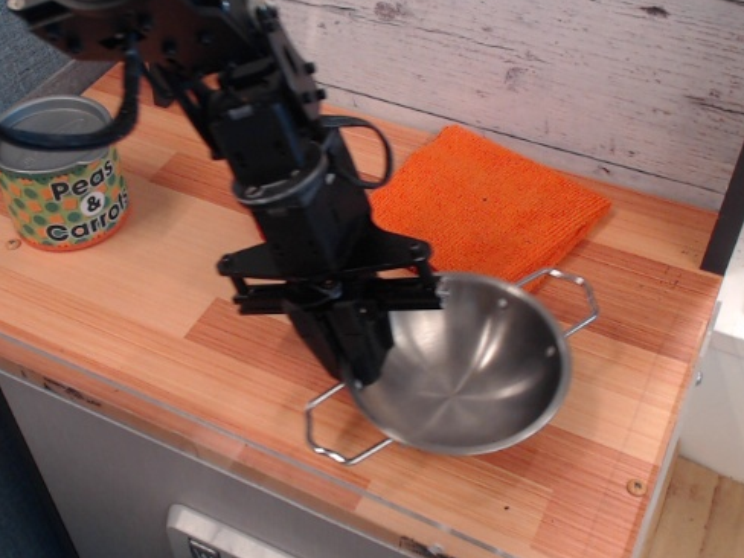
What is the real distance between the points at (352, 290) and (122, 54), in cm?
14.2
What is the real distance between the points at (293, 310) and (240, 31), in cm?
13.8
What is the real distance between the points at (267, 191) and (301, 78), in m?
0.045
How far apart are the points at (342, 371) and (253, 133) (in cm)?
12.9
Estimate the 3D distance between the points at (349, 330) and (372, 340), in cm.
1.1
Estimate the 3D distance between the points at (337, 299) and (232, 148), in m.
0.081
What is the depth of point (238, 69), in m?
0.374
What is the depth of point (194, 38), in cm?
30.0
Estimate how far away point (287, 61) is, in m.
0.335
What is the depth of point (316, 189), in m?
0.369
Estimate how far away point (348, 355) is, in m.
0.431
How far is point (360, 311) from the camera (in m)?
0.389
